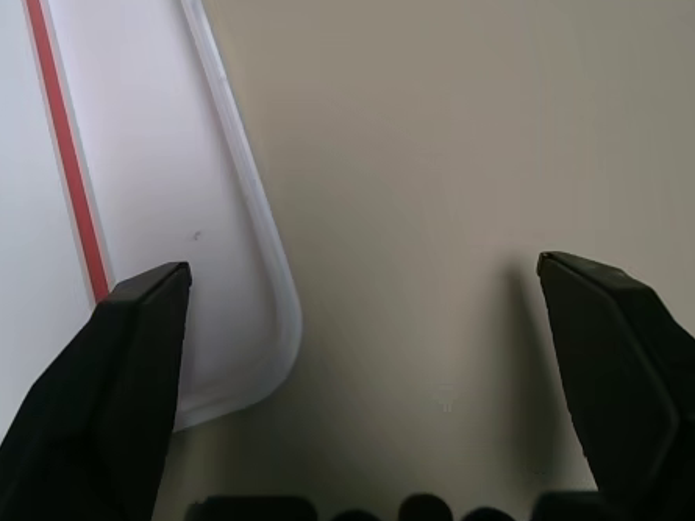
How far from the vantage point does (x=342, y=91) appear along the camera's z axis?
0.143m

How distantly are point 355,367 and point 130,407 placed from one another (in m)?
0.050

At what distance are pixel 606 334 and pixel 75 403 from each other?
78 mm

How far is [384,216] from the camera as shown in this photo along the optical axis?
13.5 centimetres

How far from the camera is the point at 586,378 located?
104 millimetres

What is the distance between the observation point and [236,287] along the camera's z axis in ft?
0.437

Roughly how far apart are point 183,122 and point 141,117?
1.0cm

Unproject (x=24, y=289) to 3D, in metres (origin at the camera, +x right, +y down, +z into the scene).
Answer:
(-0.071, 0.006, 0.133)

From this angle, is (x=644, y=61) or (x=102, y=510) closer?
(x=102, y=510)

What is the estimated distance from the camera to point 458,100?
0.471 ft

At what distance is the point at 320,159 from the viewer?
0.138m

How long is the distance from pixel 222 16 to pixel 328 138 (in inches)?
1.64

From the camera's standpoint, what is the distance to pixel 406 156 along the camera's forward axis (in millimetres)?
139

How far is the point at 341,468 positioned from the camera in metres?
0.122

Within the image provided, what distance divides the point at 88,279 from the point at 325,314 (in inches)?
2.10

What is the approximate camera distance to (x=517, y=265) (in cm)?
13.3

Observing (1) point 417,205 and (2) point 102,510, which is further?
(1) point 417,205

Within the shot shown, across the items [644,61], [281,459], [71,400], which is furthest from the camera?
[644,61]

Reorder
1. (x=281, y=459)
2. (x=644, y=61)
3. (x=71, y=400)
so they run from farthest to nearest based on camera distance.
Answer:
(x=644, y=61), (x=281, y=459), (x=71, y=400)

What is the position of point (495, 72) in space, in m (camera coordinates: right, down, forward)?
(0.035, -0.044, 0.146)

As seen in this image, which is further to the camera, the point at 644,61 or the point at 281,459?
the point at 644,61

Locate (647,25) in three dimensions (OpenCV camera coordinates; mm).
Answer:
(72, -57, 151)
